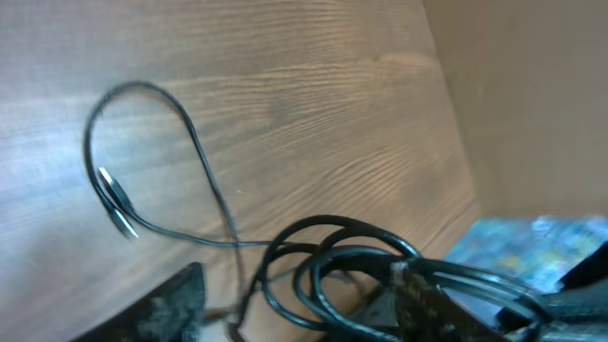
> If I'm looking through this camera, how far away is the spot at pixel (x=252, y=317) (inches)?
14.2in
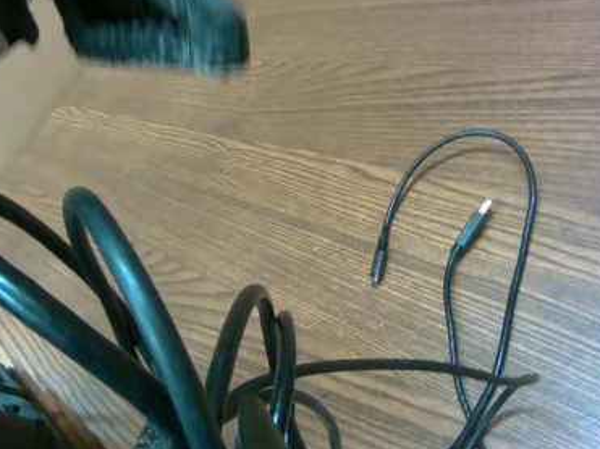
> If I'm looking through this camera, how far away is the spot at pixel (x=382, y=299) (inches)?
16.5in
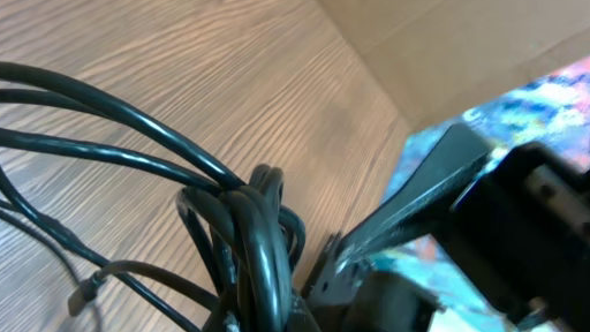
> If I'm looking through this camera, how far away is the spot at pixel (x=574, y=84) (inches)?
26.9in
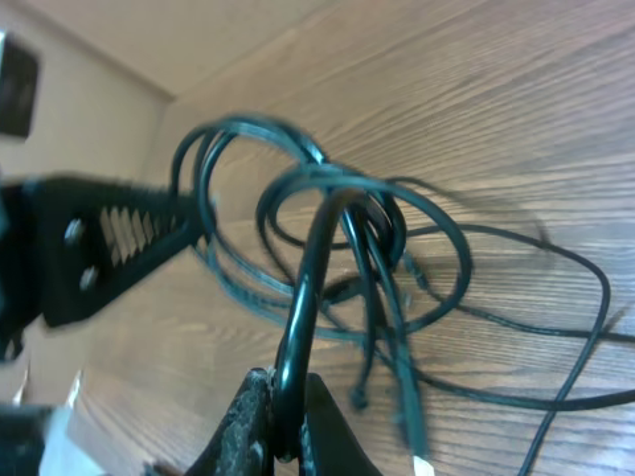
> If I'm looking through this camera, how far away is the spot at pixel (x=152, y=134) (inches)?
42.8in
